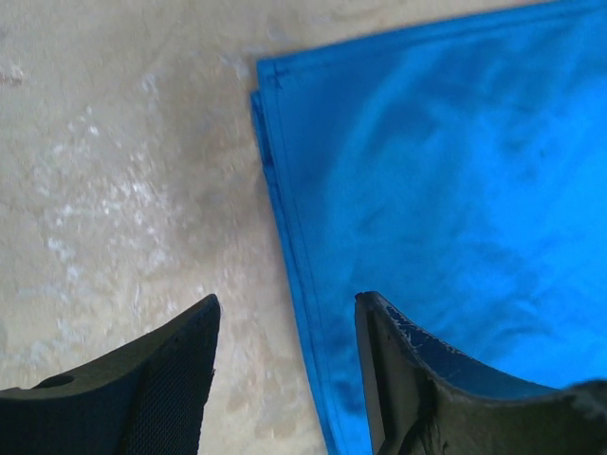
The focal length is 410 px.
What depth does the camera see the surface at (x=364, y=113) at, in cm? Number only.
18.2
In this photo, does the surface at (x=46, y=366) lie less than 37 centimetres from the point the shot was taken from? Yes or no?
Yes
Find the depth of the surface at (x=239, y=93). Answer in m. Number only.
0.172
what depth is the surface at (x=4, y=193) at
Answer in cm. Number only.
16.7
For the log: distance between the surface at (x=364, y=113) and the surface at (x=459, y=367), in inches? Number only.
5.0
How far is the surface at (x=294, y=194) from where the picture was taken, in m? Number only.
0.187
